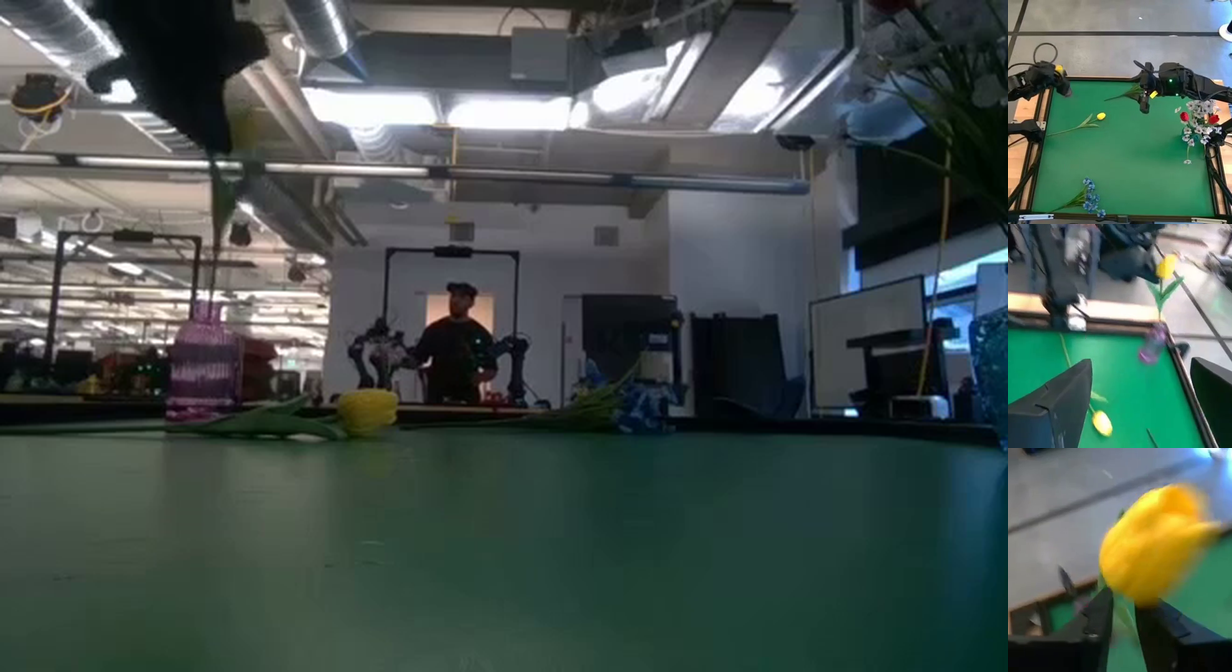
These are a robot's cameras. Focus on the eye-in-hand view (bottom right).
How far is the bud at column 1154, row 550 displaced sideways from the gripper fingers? 1.1 cm right
